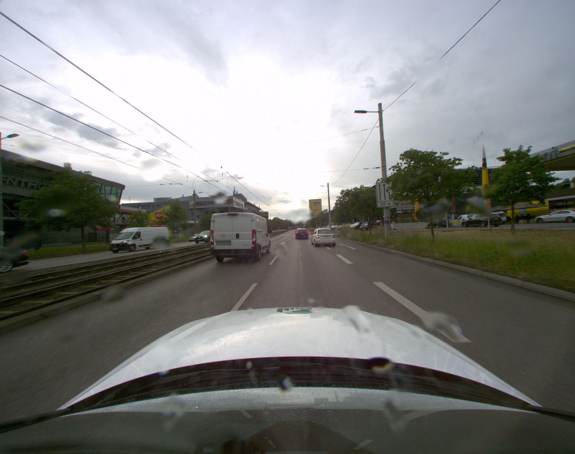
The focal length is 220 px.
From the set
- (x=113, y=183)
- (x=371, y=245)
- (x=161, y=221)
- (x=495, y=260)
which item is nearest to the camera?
(x=495, y=260)

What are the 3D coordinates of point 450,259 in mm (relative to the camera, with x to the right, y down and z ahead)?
(5792, 1232, 7843)

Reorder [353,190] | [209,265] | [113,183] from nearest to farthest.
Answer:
[209,265] → [353,190] → [113,183]

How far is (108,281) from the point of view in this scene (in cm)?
720

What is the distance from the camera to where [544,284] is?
188 inches

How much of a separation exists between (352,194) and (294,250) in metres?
9.54

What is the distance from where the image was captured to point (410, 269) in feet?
24.0

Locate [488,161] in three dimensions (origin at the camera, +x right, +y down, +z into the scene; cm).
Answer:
(1614, -520, 1765)

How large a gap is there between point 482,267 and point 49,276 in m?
15.6

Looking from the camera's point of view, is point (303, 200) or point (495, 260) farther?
point (303, 200)

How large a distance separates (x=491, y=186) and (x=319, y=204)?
1626 inches

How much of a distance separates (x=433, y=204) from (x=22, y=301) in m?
16.3

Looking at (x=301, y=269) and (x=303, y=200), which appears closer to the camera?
(x=301, y=269)

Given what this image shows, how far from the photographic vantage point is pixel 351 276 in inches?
261

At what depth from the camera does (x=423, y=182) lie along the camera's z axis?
33.5ft

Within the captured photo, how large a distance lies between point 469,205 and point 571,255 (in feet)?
200

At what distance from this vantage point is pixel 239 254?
8.52 m

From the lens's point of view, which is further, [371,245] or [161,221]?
[161,221]

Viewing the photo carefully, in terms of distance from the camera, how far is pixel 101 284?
6.86 meters

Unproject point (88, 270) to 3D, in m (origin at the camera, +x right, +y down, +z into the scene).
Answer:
(-9.46, 2.04, 10.01)

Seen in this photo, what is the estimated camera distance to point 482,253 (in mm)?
7155

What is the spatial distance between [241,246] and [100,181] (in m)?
61.0

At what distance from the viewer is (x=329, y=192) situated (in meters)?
48.5
